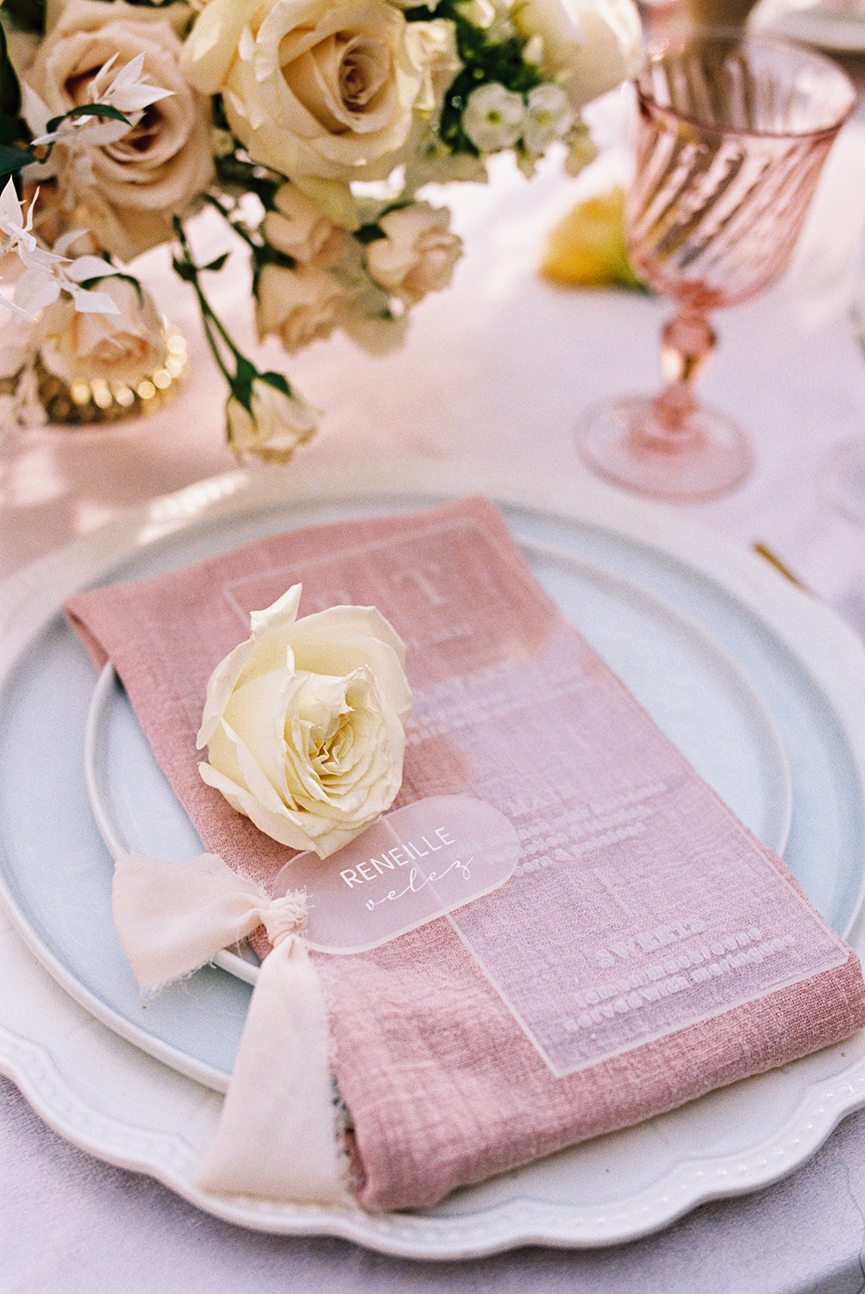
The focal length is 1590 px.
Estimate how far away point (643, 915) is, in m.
0.430
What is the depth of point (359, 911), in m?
0.423
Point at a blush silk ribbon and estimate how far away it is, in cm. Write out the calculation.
Pixel: (273, 1034)
Endpoints: (180, 866), (320, 1202)
Apparent span = sqrt((320 - 180)**2 + (1202 - 866)**2) = 364 px
Real span ~ 9.0 cm
Distance from the camera = focal length * real span / apparent span = 1590 * 9.0 / 364 = 39.3 cm
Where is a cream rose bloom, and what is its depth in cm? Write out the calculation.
Pixel: (310, 724)
Endpoints: (291, 845), (328, 610)
Apparent span = sqrt((328 - 291)**2 + (845 - 610)**2) = 238 px
Real span ~ 6.4 cm
Distance from the camera = focal length * real span / apparent span = 1590 * 6.4 / 238 = 42.8 cm
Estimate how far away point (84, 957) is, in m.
0.415
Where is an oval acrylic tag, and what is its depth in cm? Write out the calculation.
Pixel: (403, 871)
Endpoints: (276, 897), (510, 827)
Apparent span = sqrt((510 - 276)**2 + (897 - 827)**2) = 244 px
Real span ~ 6.7 cm
Distance from the camera = focal length * real span / apparent span = 1590 * 6.7 / 244 = 43.7 cm
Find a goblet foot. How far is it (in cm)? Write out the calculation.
Pixel: (663, 450)
Endpoints: (577, 434), (751, 466)
Apparent span = sqrt((751 - 577)**2 + (466 - 434)**2) = 177 px
Real span ~ 7.1 cm
Distance from the camera = focal length * real span / apparent span = 1590 * 7.1 / 177 = 63.8 cm
